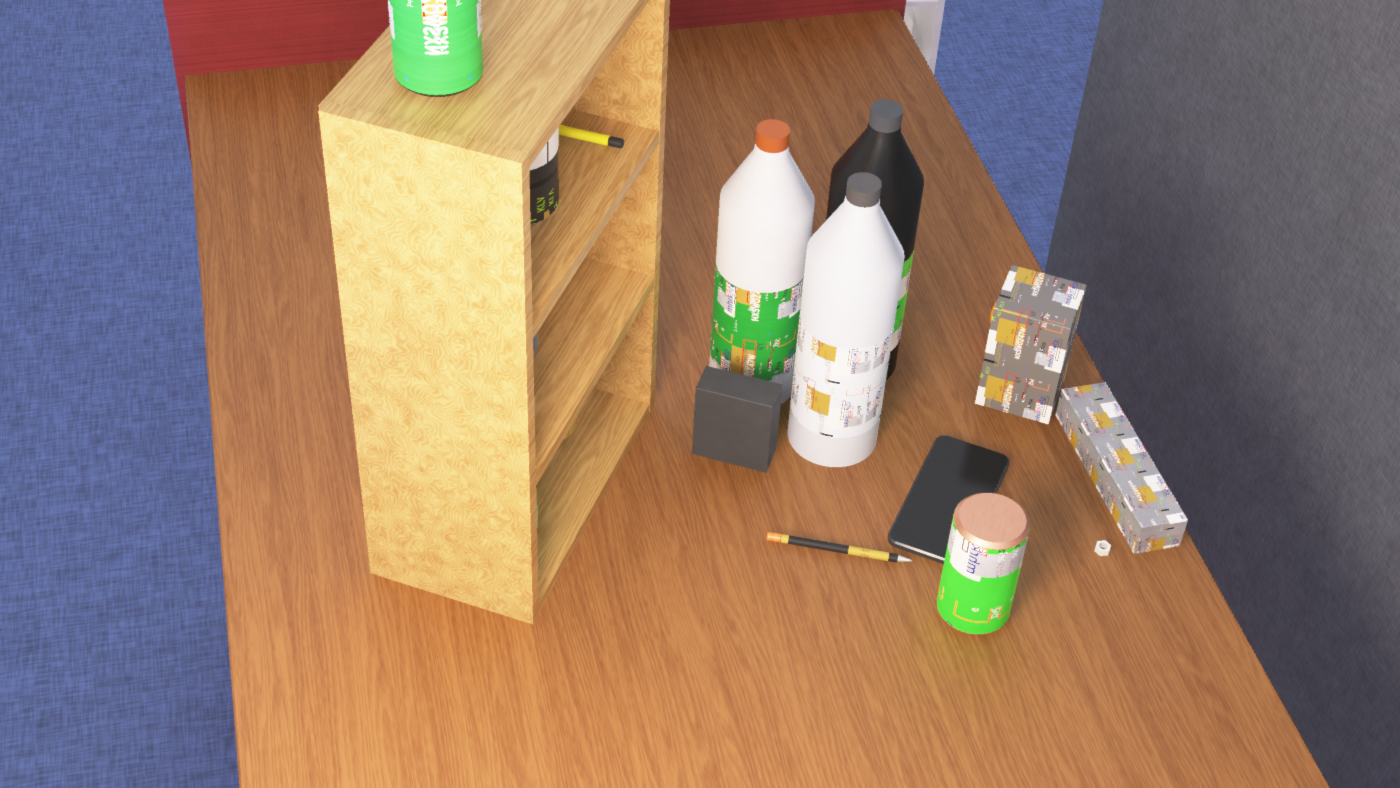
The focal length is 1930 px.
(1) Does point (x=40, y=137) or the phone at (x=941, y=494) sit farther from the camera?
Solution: Point (x=40, y=137).
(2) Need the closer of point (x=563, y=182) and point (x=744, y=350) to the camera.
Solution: Point (x=563, y=182).
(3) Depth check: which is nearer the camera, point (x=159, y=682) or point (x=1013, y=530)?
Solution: Point (x=1013, y=530).
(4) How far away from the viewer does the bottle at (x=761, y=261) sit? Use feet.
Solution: 5.9 feet.
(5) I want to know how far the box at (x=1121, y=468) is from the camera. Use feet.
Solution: 6.0 feet.
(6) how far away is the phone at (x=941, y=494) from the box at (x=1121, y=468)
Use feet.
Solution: 0.6 feet.
